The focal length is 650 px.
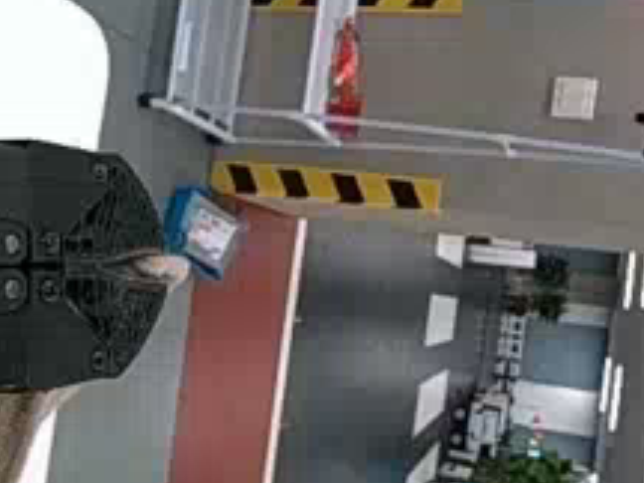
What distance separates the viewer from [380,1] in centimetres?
210.0

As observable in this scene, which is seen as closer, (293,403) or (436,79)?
(436,79)

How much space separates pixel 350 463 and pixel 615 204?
313.0cm

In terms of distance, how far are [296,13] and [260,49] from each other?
16.8 centimetres

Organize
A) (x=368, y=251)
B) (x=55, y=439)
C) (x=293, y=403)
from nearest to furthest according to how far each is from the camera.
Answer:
1. (x=55, y=439)
2. (x=293, y=403)
3. (x=368, y=251)

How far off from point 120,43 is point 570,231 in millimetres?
1464

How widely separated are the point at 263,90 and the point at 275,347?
1277mm

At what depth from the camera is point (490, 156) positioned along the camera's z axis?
1.914m

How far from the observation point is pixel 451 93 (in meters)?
1.986

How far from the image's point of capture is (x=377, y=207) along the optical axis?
208.8 centimetres

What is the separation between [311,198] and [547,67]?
0.840 m

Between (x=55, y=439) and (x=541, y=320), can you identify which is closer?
(x=55, y=439)

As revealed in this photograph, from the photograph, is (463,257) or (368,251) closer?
(368,251)

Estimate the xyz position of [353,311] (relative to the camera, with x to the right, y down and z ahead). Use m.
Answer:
(0.208, 0.443, 4.061)

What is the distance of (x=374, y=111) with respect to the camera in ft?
6.775

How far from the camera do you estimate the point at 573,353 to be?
1354.6 centimetres

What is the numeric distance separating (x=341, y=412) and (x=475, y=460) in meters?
5.523

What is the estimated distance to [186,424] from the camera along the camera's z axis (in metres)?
2.369

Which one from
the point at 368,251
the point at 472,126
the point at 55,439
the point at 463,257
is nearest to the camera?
the point at 55,439

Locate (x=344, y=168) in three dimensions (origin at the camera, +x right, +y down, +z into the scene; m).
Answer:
(0.077, -0.231, 2.067)

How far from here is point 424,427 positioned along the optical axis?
6964 mm

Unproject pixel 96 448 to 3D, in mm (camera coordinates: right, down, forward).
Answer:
(-627, 584, 1850)

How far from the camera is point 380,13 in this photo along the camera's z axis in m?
2.095
